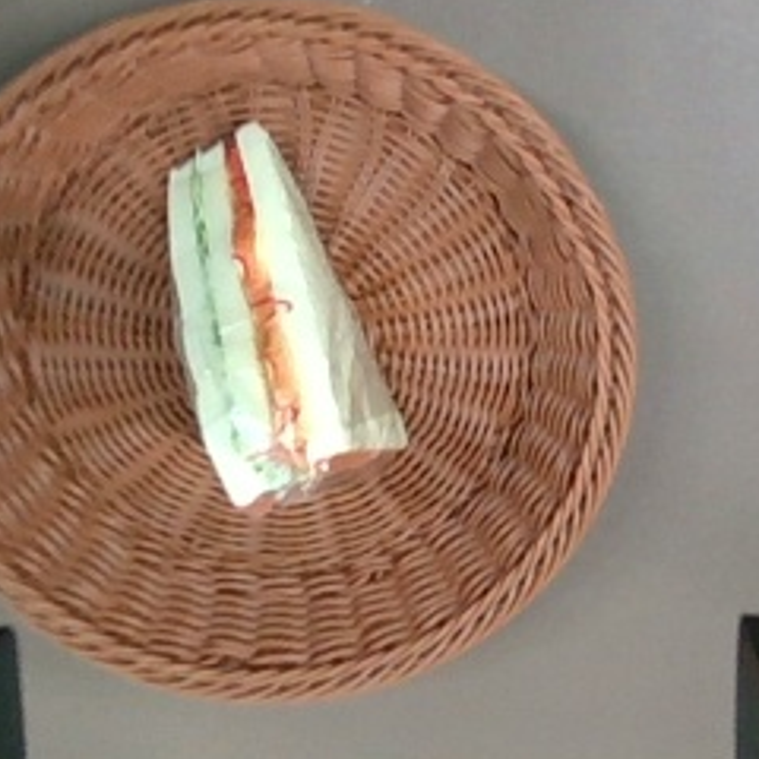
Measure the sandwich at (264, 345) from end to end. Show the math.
Actual size: about 13.6 cm
Edges: (185, 163), (322, 476)
Size in pixels = sqrt((322 - 185)^2 + (476 - 163)^2) = 342 px
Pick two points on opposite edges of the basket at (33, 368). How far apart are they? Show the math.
Actual size: about 29.0 cm
Edges: (262, 1), (262, 700)
Size in pixels = 700 - 1 = 699 px
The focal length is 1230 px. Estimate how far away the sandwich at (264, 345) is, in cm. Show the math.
Depth = focal length * actual size / size in pixels = 1230 * 13.6 / 342 = 48.9 cm
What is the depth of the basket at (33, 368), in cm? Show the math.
Depth = focal length * actual size / size in pixels = 1230 * 29.0 / 699 = 51.0 cm
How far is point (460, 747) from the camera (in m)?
0.593
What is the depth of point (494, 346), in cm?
53.5
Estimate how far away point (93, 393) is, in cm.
52.6
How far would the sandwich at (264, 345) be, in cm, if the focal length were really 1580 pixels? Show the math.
Depth = focal length * actual size / size in pixels = 1580 * 13.6 / 342 = 62.8 cm
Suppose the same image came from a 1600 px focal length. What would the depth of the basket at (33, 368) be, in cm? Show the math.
Depth = focal length * actual size / size in pixels = 1600 * 29.0 / 699 = 66.4 cm
